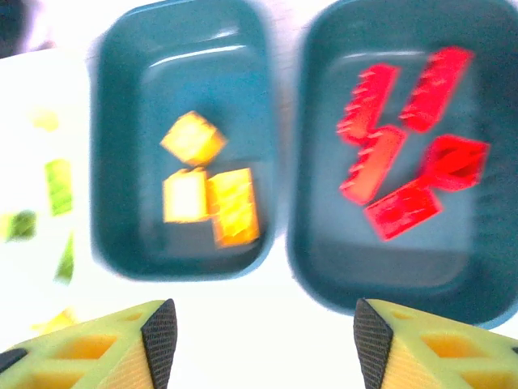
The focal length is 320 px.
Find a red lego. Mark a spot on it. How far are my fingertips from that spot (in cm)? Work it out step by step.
Where the fingertips would meet: at (264, 315), depth ~ 9.3 cm
Red lego: at (447, 65), depth ~ 25.3 cm
Forward = object depth - fingertip depth = 25.3 - 9.3 = 16.0 cm
Right of the fingertips ~ 14.9 cm
Down from the fingertips ~ -14.1 cm
Distance = sqrt(forward**2 + right**2 + down**2) = sqrt(16.0**2 + 14.9**2 + (-14.1)**2) = 26.0 cm
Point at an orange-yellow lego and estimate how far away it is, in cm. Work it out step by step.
Location: (231, 190)
Edge pixels: (227, 171), (237, 244)
Span in pixels = sqrt((237 - 227)**2 + (244 - 171)**2) = 74 px
Actual span ~ 6.6 cm
Distance from the camera = focal length * actual span / span in pixels = 320 * 6.6 / 74 = 28.5 cm
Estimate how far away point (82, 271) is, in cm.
33.3
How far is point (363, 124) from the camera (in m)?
0.26
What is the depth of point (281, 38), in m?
0.32
